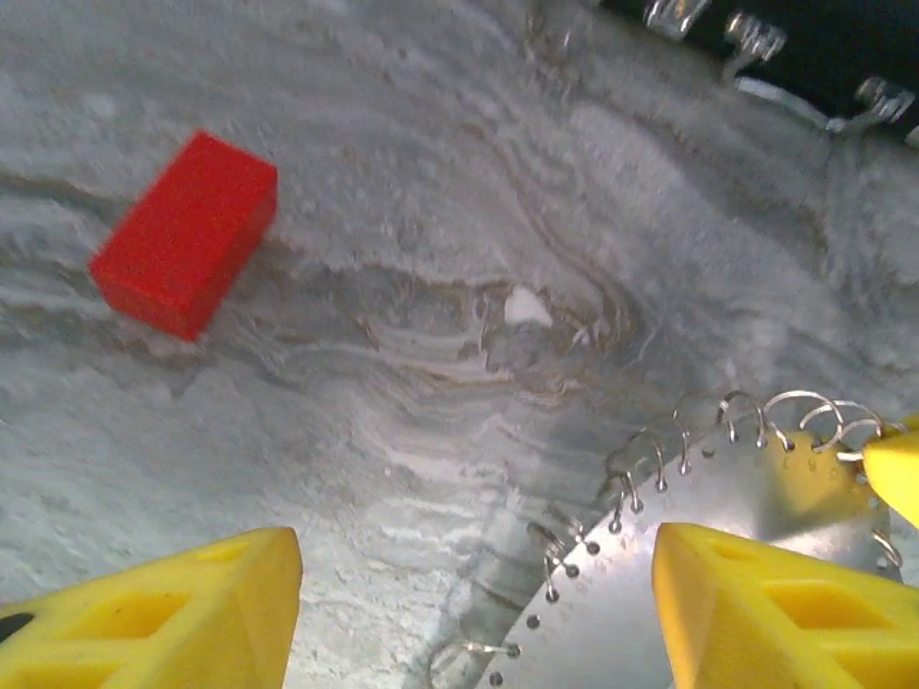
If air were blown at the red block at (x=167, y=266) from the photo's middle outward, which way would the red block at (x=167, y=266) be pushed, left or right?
Left
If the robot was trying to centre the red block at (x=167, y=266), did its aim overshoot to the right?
Yes
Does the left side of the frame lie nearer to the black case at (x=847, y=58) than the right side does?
No
